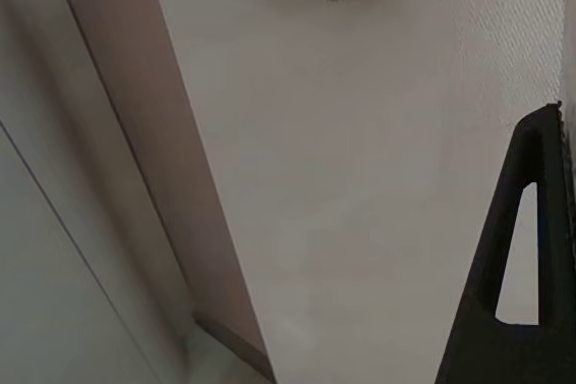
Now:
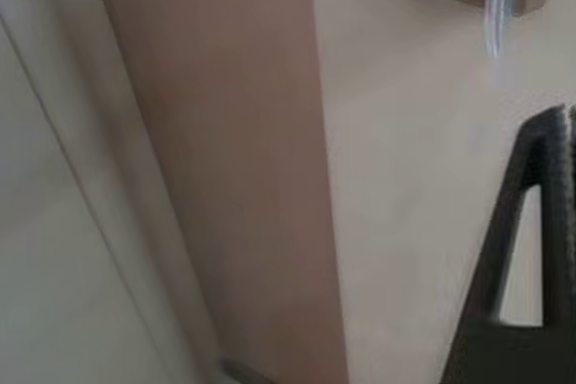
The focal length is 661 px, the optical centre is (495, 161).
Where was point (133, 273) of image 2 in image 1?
[82, 230]
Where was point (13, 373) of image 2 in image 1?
out of view
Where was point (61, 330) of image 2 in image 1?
[0, 286]
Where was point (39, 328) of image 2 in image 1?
out of view
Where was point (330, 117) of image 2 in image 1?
[194, 97]
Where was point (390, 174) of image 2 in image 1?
[263, 165]
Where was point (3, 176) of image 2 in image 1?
out of view
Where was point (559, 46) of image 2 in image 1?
[406, 37]
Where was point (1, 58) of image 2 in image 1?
out of view
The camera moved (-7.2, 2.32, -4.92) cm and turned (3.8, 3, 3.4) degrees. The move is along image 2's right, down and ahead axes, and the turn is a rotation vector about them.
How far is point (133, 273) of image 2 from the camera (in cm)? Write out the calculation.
In image 1: (82, 230)
Lens distortion: small
Corrected for the turn = (82, 230) rotated by (-3.8, -3, -3.4) degrees = (34, 305)
Shift in x = 34 − 133 = -99 px
Pixels from centre = 34 − 495 = -461 px
Depth = (focal length × move right − pixels from centre × move ahead) / shift = (661 × (-7.2) − (-461) × (-4.92)) / (-99) = (-4759.2 − 2268.12) / (-99) = -7027.32 / (-99) = 71.0 cm
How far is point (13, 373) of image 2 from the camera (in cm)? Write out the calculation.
In image 1: out of view, so can't triangulate
Depth ≈ 60.8 cm
